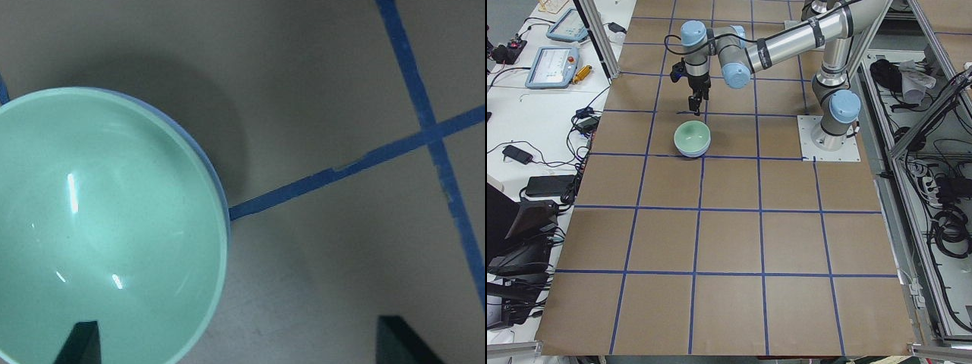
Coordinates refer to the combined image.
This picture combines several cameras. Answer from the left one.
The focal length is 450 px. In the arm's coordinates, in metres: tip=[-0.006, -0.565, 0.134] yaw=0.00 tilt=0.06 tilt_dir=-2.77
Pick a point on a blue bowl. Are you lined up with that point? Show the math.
Blue bowl: at (218, 194)
Going straight down, the gripper lands at: (232, 224)
Gap right in the picture ≈ -0.007 m
Gap up in the picture ≈ 0.035 m
Picture right, in the arm's axes = (cos(yaw), sin(yaw)) = (cos(0.00), sin(0.00)) = (1.000, 0.000)
Picture up, in the arm's axes = (-sin(yaw), cos(yaw)) = (0.000, 1.000)
Move = gap right × picture right + gap up × picture up = -0.007 × (1.000, 0.000) + 0.035 × (0.000, 1.000) = (-0.007, 0.035) m
Goal = tip + move = (-0.006, -0.565) + (-0.007, 0.035) = (-0.013, -0.530) m
Length of the move = √((-0.007)² + 0.035²) = 0.036 m
Lined up (within 0.02 m)? 0.036 ≥ 0.02, so no
